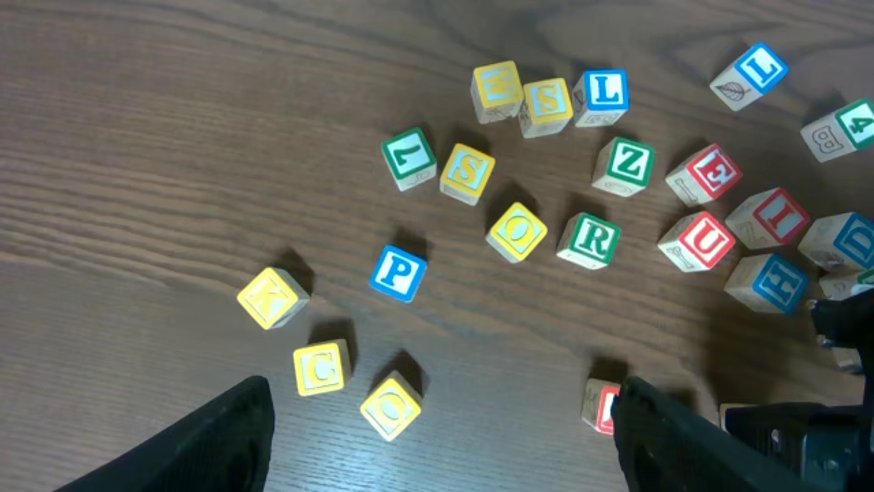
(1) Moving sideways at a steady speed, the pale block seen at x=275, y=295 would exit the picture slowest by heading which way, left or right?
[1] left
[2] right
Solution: [2]
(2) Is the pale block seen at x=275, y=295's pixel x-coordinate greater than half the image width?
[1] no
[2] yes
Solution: [1]
